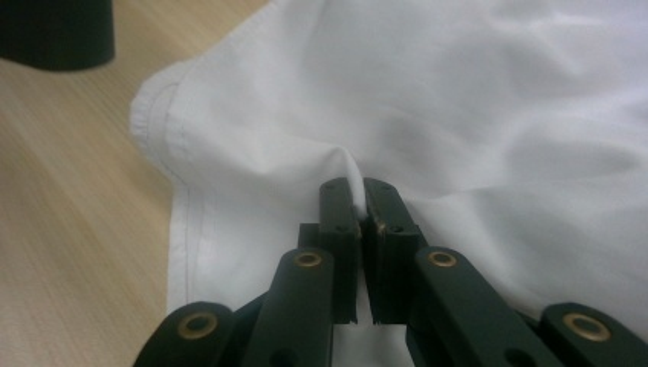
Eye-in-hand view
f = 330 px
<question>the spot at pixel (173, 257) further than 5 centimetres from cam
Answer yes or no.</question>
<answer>Yes.</answer>
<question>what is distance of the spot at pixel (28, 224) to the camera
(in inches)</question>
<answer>Depth: 4.8 inches.</answer>
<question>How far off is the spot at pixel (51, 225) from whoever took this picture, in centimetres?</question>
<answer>Approximately 12.3 centimetres.</answer>
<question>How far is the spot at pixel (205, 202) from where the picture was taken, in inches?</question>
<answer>Looks like 4.5 inches.</answer>
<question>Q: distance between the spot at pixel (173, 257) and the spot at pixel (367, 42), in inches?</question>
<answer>Looks like 5.4 inches.</answer>
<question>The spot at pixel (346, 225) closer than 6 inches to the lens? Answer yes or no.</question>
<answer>Yes.</answer>
